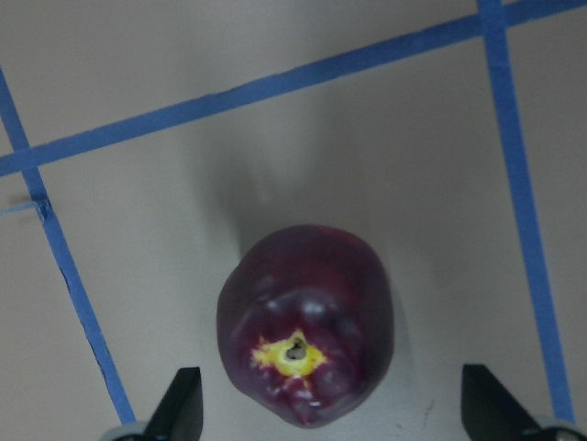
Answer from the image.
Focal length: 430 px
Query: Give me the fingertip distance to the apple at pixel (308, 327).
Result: 2.0 cm
